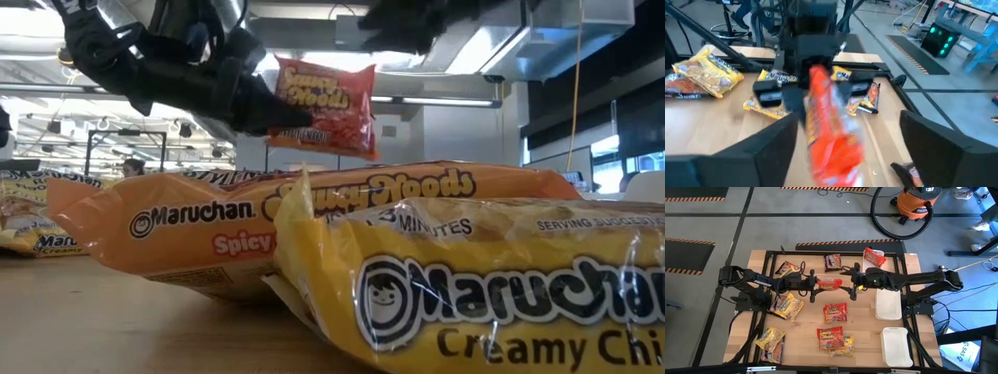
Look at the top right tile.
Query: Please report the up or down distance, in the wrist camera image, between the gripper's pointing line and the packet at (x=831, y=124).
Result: Down by 1 centimetre.
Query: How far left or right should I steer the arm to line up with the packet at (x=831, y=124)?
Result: Left by 1 centimetre.
